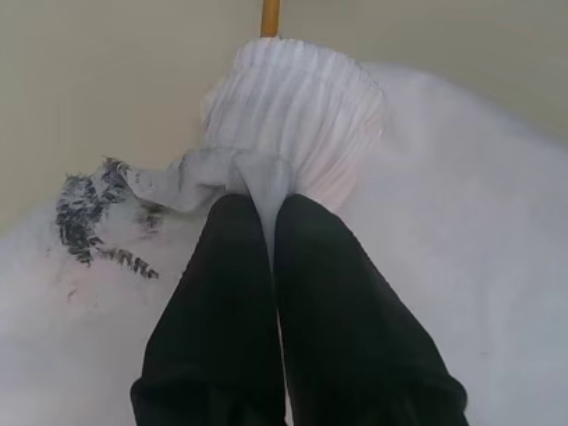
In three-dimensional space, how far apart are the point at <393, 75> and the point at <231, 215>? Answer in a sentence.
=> My estimate is 18.5 centimeters.
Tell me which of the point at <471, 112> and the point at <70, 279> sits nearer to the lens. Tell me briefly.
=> The point at <70, 279>, it seems.
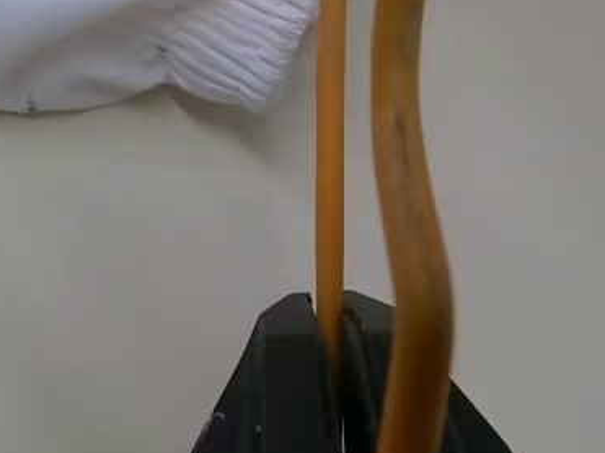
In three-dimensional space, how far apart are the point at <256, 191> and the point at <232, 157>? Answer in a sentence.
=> My estimate is 1.0 centimeters.
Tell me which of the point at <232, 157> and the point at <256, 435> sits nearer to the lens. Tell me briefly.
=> The point at <256, 435>, it seems.
